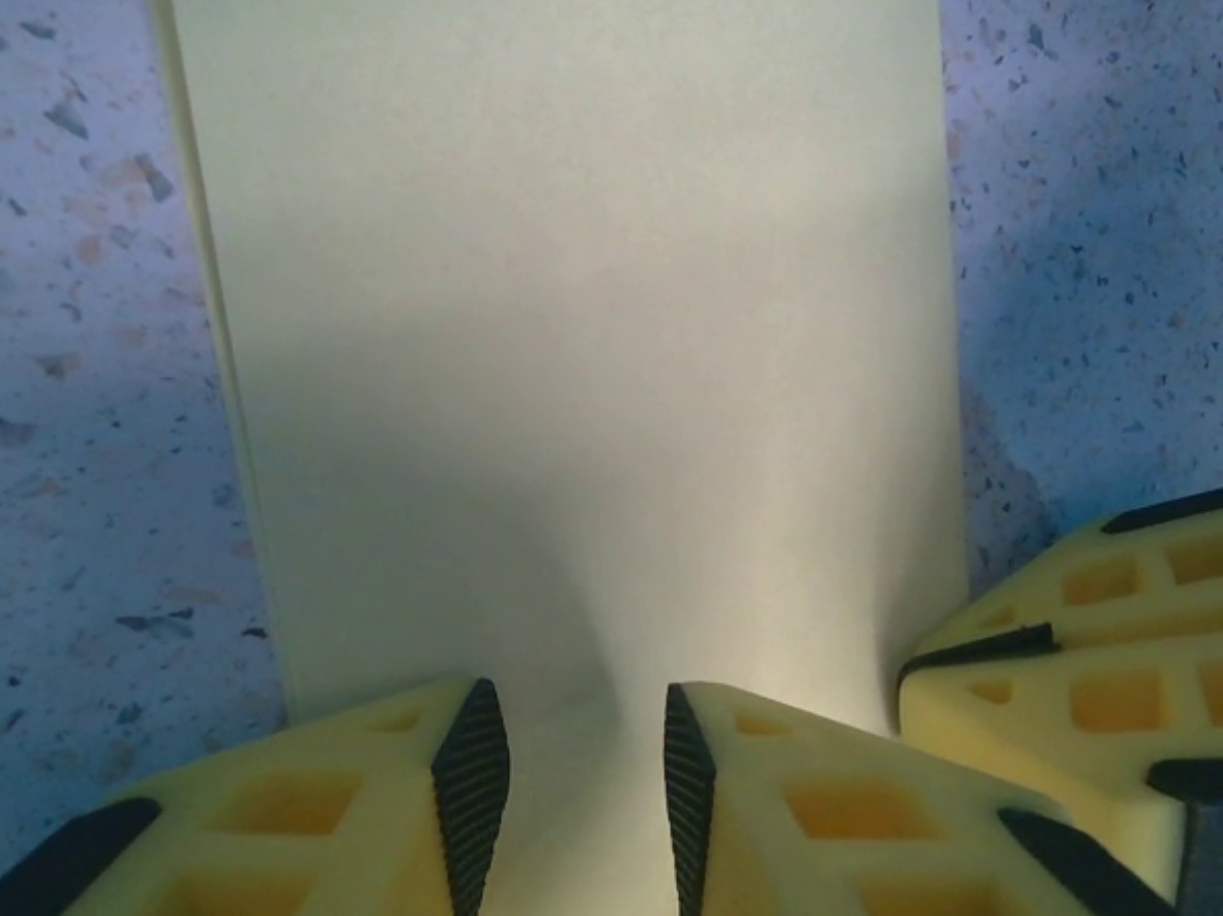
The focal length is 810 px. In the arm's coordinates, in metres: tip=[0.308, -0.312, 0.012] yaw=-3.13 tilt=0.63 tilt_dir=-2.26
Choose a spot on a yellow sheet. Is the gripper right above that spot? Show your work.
Yellow sheet: at (574, 211)
Spot straight below the gripper: (558, 708)
Offset right in the image ≈ 0.002 m
Offset up in the image ≈ 0.060 m
Image right, in the arm's axes = (cos(yaw), sin(yaw)) = (cos(-3.13), sin(-3.13)) = (-1.000, -0.012)
Image up, in the arm's axes = (-sin(yaw), cos(yaw)) = (0.012, -1.000)
Move = offset right × image right + offset up × image up = 0.002 × (-1.000, -0.012) + 0.060 × (0.012, -1.000) = (-0.001, -0.060) m
Target = tip + move = (0.308, -0.312) + (-0.001, -0.060) = (0.307, -0.372) m
Distance to move = √((-0.001)² + (-0.060)²) = 0.060 m
Lined up (within 0.02 m)? 0.060 ≥ 0.02, so no
